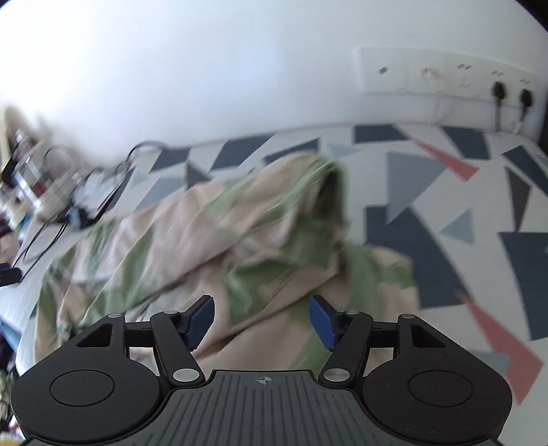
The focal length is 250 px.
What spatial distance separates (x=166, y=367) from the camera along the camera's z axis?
0.204 ft

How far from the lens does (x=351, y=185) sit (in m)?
0.33

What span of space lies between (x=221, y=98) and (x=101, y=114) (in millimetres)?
362

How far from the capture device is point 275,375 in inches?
2.37

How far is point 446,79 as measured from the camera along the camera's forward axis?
0.32 meters

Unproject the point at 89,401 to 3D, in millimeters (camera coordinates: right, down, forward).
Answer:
(-41, 39, 41)

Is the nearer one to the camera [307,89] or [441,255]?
[441,255]

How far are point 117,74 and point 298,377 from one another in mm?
680

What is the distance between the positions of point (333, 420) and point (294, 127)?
534 mm

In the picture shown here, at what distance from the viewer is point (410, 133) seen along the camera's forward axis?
391 mm

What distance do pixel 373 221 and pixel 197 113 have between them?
17.68 inches

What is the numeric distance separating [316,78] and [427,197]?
0.30m

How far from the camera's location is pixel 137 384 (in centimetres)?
5.1

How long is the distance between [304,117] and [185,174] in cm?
27.0

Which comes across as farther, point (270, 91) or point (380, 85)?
point (270, 91)

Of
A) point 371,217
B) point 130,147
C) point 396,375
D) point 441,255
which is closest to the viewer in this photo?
point 396,375

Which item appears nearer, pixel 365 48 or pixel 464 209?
pixel 464 209

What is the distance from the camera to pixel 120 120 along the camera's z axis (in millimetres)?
552

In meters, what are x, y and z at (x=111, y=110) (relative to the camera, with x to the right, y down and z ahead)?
(-0.399, -0.340, 0.529)

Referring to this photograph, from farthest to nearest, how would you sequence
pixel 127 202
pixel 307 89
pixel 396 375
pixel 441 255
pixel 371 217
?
pixel 127 202 > pixel 307 89 > pixel 371 217 > pixel 441 255 > pixel 396 375

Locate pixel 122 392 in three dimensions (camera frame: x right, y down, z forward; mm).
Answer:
(-34, 38, 47)

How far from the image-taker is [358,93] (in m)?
0.41

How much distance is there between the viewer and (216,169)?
46.7cm
